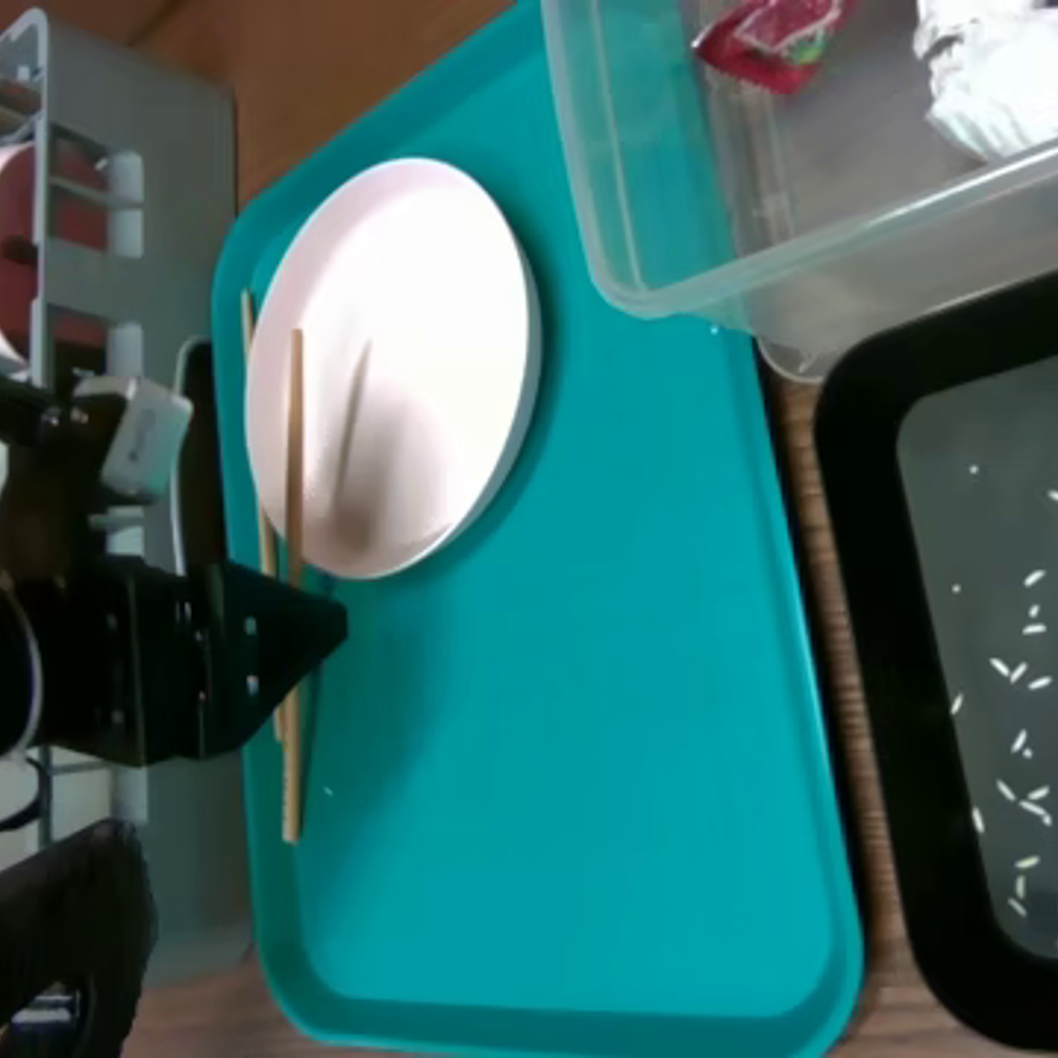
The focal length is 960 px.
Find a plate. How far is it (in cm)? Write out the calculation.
Location: (407, 280)
Endpoints: (393, 163), (393, 571)
Apparent size = 571 − 163 = 408 px
Actual size ≈ 18.4 cm
Distance from the camera = focal length × actual size ÷ apparent size = 960 × 18.4 ÷ 408 = 43.3 cm
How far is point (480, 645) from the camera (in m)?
0.394
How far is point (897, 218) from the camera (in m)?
0.197
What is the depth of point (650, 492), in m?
0.352
